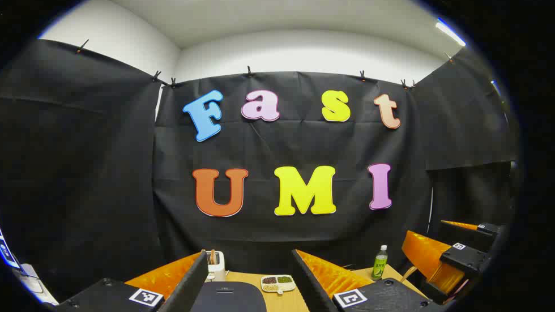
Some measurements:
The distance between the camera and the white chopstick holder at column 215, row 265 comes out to 0.534 m.
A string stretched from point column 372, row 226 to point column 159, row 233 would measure 1.250 m.
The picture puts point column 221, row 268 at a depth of 0.522 m.
